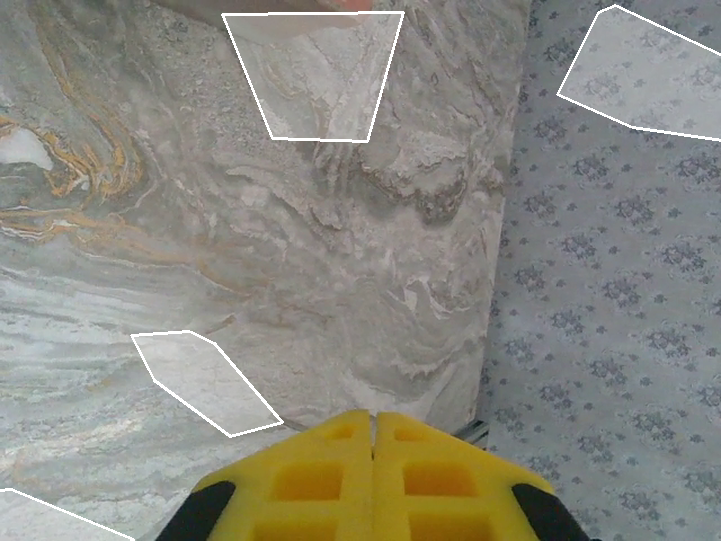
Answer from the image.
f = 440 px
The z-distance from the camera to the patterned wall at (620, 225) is 60.3 cm.
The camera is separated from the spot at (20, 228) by 20.9 cm.
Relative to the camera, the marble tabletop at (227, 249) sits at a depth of 30.3 cm.
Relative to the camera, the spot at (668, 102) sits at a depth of 57.7 cm.
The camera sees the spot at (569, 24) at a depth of 65.4 cm.
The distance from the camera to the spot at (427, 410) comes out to 57.7 cm.
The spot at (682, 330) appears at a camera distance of 55.8 cm.
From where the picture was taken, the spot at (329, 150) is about 36.7 cm away.
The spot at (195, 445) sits 30.5 cm from the camera.
